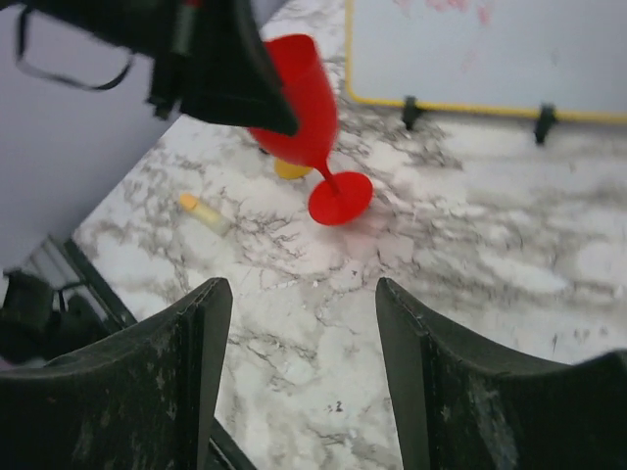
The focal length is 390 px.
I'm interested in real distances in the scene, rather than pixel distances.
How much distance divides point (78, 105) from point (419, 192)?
0.60 metres

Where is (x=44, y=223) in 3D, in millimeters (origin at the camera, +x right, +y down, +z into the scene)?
(-500, -26, 698)

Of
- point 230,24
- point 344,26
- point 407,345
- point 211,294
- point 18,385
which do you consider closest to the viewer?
point 18,385

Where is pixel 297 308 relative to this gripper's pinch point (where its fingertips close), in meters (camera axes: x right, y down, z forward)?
(-0.015, 0.059, 0.278)

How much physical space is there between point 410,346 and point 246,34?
21.1cm

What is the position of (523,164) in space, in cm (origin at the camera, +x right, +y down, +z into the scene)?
(22.0, -7.8, 40.5)

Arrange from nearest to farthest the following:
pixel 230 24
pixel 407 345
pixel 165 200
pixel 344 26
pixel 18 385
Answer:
pixel 18 385, pixel 407 345, pixel 230 24, pixel 165 200, pixel 344 26

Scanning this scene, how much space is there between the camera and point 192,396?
0.10 meters

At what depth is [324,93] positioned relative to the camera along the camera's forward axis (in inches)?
11.68

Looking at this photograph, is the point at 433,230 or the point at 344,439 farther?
the point at 433,230

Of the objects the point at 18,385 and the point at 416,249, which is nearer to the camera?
the point at 18,385

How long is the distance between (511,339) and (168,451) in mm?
316

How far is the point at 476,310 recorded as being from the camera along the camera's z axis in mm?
351

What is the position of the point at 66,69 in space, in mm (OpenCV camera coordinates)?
(-412, -278, 625)

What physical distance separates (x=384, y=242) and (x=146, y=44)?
0.966 feet

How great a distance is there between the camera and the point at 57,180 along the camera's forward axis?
2.236ft

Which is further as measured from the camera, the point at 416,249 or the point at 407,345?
the point at 416,249

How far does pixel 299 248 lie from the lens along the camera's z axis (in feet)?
1.53

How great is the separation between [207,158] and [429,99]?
1.200 ft

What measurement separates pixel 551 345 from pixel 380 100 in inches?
13.56

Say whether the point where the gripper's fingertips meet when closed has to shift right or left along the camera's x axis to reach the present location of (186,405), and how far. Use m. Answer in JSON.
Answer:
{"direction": "left", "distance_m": 0.028}

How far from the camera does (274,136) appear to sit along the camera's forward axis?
0.995 ft

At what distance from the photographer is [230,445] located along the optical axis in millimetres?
381

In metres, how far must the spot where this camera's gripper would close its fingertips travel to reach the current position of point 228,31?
0.17

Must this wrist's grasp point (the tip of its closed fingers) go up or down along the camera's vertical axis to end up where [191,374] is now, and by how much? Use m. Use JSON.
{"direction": "down", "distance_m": 0.017}

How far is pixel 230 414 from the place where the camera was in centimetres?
39.7

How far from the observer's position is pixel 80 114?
0.66 metres
